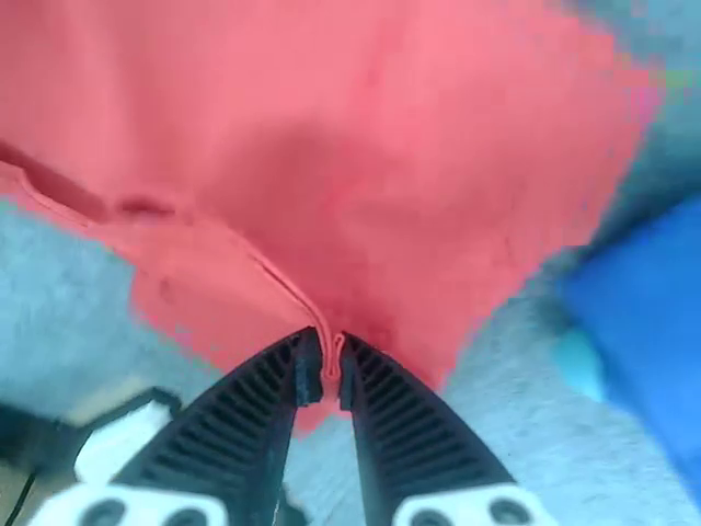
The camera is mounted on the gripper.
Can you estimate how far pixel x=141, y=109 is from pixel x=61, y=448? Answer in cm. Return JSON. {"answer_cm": 21.0}
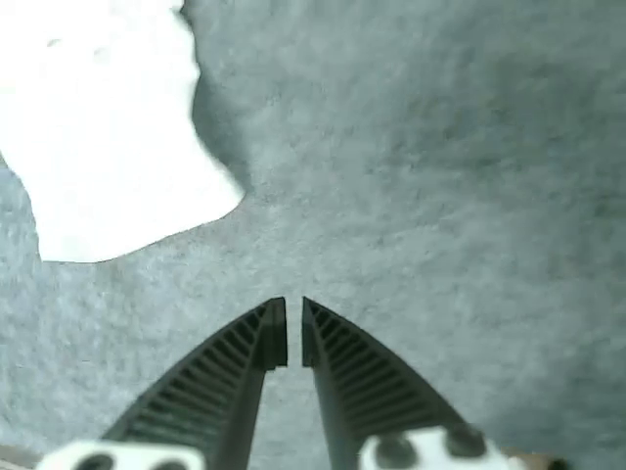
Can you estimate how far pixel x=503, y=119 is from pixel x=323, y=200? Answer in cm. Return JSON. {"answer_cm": 9.6}
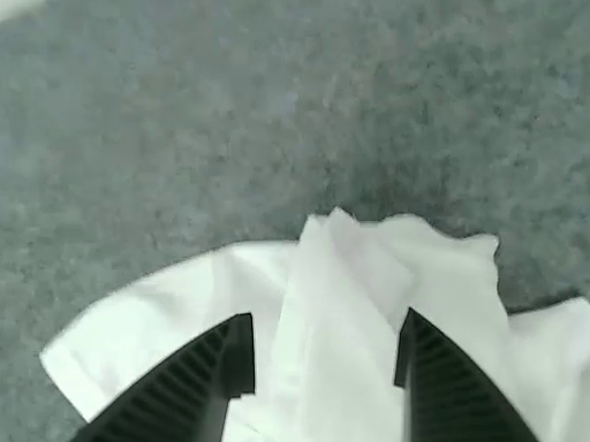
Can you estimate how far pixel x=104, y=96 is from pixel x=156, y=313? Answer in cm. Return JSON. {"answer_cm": 14.6}
